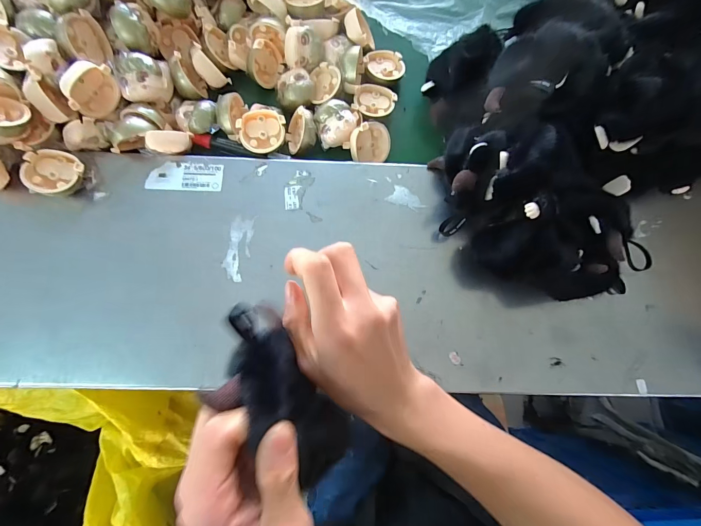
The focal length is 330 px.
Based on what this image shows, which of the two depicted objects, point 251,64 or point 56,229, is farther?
point 251,64

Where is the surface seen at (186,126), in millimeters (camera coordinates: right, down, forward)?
(-185, -154, 372)

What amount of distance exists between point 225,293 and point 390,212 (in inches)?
7.43

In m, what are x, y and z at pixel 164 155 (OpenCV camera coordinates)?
(-0.202, -0.117, 0.360)

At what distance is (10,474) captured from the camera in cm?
59.5

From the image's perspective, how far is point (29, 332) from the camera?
1.039 feet

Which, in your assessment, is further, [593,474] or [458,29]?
[593,474]

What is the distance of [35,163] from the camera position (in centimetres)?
32.7

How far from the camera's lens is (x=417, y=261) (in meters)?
0.343

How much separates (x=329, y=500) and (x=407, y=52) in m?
0.558

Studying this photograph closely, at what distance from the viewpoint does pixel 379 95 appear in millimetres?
404

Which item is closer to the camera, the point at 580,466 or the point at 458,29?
the point at 458,29

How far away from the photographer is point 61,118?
0.335 metres

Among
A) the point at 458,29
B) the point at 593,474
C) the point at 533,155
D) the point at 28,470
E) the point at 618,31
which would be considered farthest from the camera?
the point at 593,474

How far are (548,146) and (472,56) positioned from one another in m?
0.135

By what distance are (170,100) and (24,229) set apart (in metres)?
0.200

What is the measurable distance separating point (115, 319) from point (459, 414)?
326 mm

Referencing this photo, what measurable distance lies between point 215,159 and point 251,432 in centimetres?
28.7

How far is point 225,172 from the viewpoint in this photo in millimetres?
358

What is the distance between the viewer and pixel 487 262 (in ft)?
0.988

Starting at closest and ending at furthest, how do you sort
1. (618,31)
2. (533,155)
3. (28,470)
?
(533,155), (618,31), (28,470)

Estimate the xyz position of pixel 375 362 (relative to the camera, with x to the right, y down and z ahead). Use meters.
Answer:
(0.017, 0.066, 0.219)

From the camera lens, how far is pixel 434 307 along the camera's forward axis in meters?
0.334
